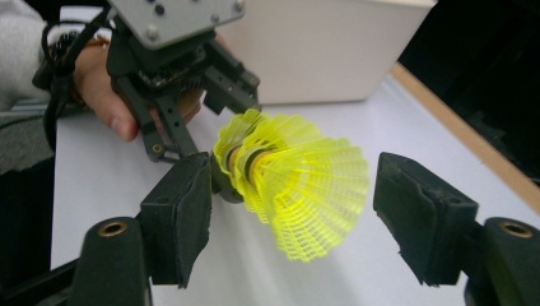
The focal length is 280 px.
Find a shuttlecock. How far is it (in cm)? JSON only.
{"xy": [322, 177], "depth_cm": 14.8}
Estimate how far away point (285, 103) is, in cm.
36.9
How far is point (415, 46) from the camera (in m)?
1.36
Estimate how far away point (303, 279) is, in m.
0.22
